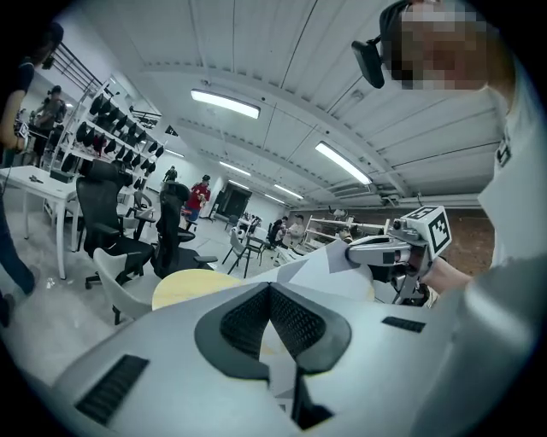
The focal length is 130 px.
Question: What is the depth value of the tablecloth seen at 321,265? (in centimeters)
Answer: Looks like 17.6 cm.

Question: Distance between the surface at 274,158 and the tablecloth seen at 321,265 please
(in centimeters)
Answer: I'd say 340.6 cm.

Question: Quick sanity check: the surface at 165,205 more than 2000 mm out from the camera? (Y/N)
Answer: N

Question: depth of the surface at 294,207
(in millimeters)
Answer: Somewhere near 5218 mm.

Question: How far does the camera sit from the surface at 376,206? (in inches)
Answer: The camera is 106.3 in from the surface at 376,206.

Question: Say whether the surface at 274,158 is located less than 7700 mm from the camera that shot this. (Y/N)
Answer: Y

